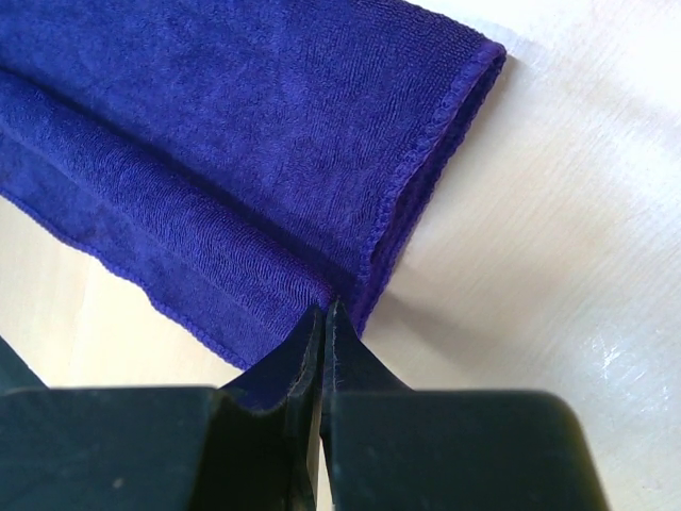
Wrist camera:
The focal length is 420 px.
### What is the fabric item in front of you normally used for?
Drying or wiping things

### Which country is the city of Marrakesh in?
Morocco

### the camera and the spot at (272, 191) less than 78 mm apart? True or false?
false

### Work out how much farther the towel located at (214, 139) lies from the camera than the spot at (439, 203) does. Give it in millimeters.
32

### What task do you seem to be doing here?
Folding or unfolding a cloth

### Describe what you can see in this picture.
A dark gripper is at the edge of a folded blue-purple cloth lying on a pale, shiny surface.

